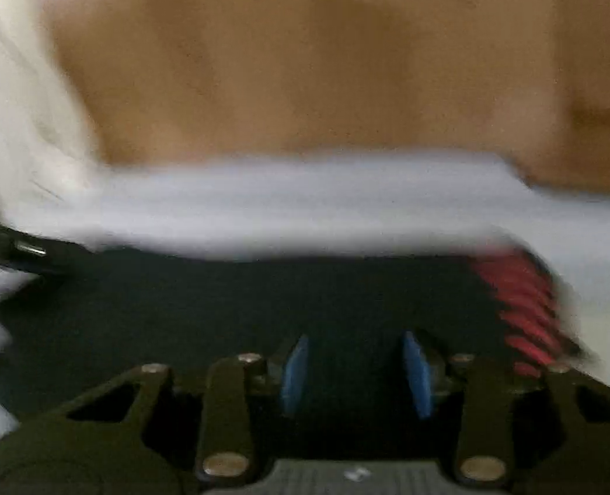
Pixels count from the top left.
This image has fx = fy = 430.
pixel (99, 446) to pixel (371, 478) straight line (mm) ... 42
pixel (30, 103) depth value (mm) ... 608
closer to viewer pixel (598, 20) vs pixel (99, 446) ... pixel (99, 446)
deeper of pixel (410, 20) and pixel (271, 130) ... pixel (271, 130)
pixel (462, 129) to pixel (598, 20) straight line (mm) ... 182
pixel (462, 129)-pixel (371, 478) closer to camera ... pixel (371, 478)
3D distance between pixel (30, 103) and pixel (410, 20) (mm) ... 621
